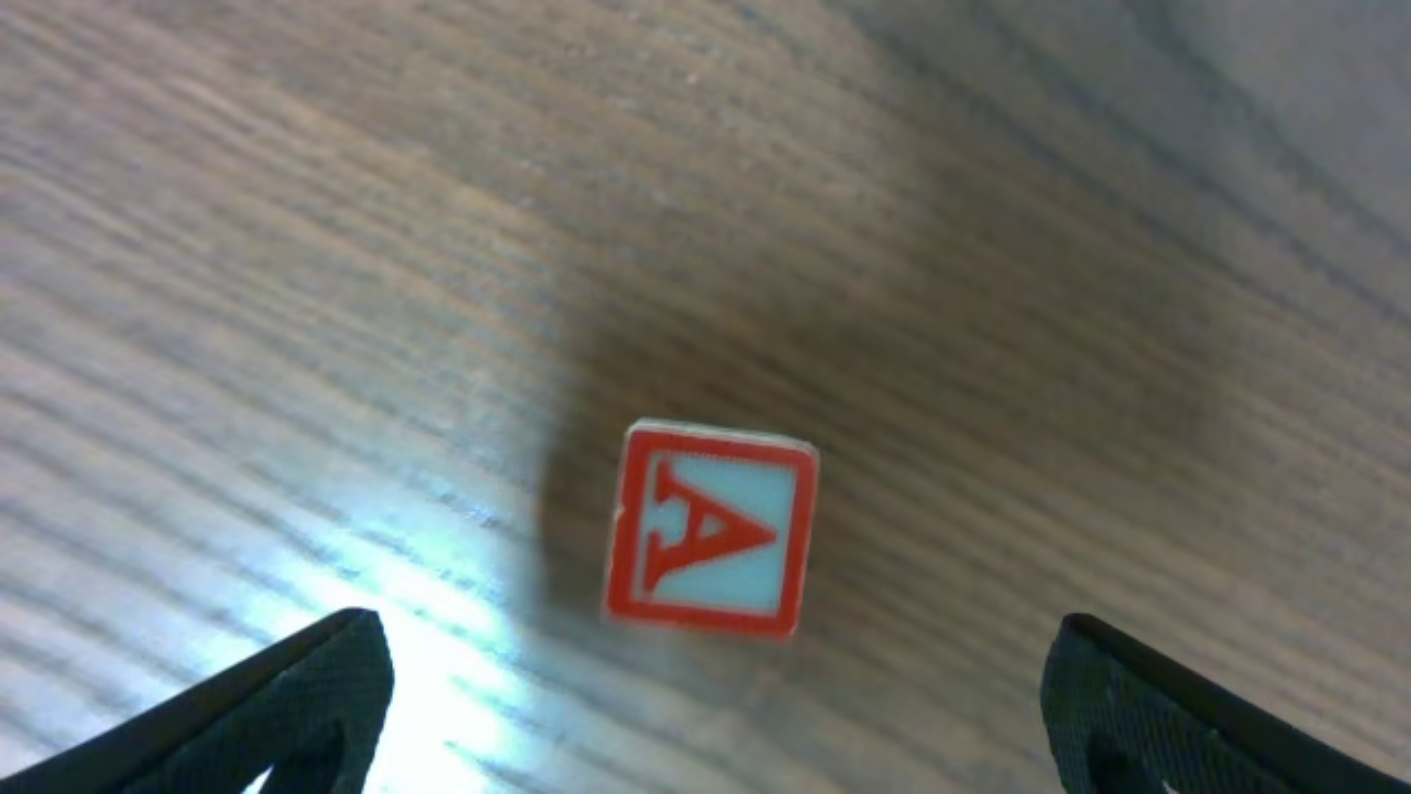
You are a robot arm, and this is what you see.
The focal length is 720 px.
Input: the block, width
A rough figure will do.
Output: 0.03 m.
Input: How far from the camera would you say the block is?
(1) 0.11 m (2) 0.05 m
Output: (1) 0.11 m
